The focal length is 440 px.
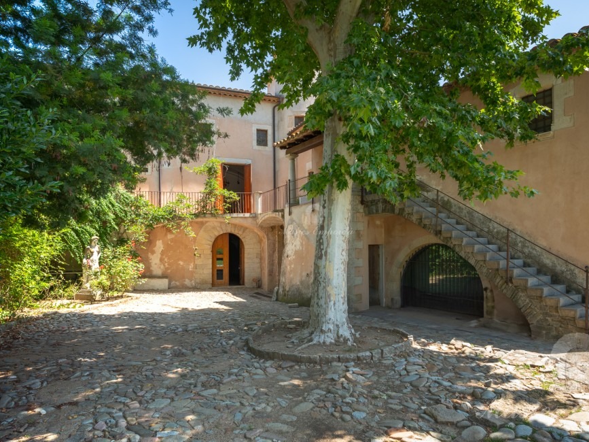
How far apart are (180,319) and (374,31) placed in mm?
7227

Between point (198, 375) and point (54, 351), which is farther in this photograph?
point (54, 351)

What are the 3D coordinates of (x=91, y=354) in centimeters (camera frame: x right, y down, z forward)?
(-304, 201, 671)

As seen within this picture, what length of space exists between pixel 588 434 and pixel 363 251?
7.70 m

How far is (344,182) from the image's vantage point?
581 centimetres

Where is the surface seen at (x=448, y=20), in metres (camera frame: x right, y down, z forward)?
(2.52, -3.28, 7.00)

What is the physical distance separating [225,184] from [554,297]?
16.1 metres

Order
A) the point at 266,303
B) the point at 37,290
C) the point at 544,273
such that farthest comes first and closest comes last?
1. the point at 266,303
2. the point at 37,290
3. the point at 544,273

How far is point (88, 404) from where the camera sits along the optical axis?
4.57 meters

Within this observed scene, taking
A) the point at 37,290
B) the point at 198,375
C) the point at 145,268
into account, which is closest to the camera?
the point at 198,375

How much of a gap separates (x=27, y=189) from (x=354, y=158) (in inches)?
196

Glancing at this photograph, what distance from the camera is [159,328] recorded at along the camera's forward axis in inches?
346

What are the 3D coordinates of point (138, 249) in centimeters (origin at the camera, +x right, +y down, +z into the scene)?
(-591, 107, 1694)

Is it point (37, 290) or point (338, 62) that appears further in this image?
point (37, 290)

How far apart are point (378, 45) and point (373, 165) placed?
207cm

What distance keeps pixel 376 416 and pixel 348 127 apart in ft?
10.4

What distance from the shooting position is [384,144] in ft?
17.8

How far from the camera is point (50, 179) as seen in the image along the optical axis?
481cm

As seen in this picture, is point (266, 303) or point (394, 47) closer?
point (394, 47)

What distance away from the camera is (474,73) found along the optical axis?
6579mm

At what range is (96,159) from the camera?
5489 mm

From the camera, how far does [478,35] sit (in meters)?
6.19

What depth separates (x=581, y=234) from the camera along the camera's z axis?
757 centimetres
